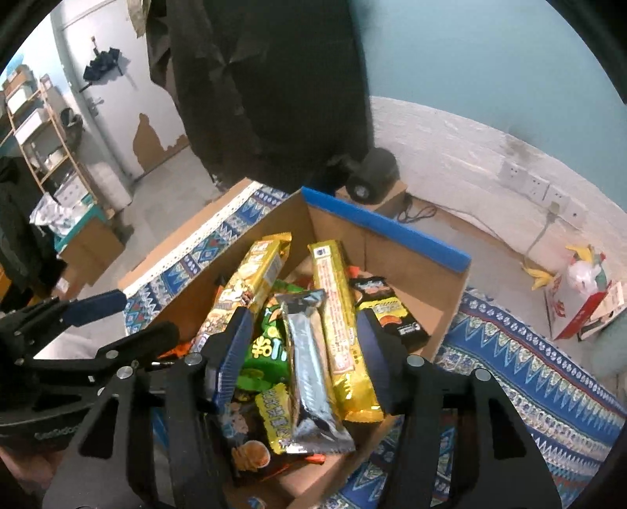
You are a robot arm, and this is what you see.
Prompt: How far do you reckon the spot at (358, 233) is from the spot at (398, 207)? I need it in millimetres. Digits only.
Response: 674

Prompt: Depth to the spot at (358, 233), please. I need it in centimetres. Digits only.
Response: 28.4

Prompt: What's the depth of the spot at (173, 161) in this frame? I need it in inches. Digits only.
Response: 74.2

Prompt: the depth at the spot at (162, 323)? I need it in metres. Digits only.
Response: 0.115

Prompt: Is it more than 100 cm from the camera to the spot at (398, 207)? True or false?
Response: false

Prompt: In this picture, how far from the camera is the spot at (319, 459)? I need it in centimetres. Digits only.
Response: 15.3

